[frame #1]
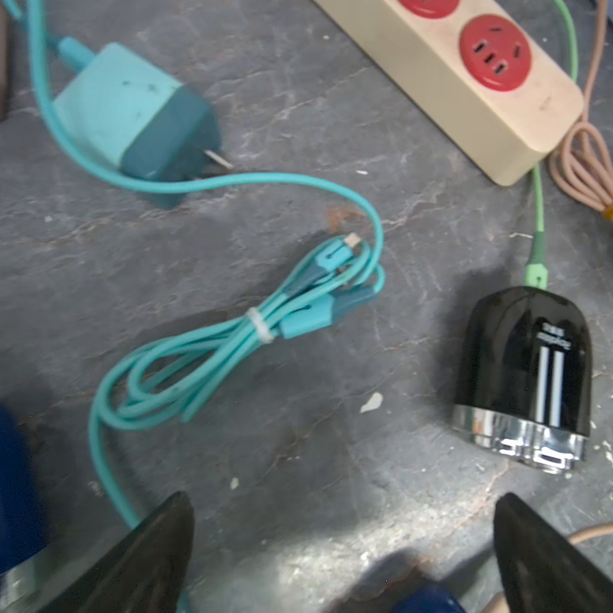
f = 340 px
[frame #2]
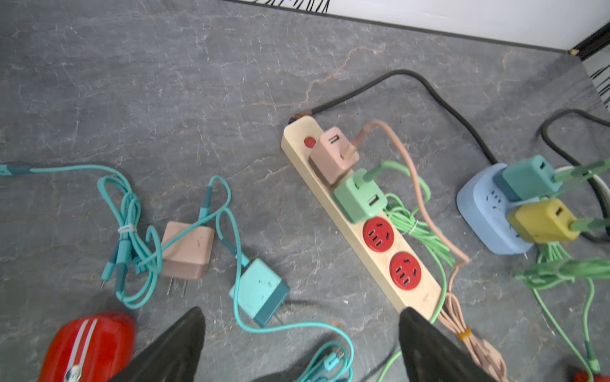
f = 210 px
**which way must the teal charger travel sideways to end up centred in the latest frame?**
left

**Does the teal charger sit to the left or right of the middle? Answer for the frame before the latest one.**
left

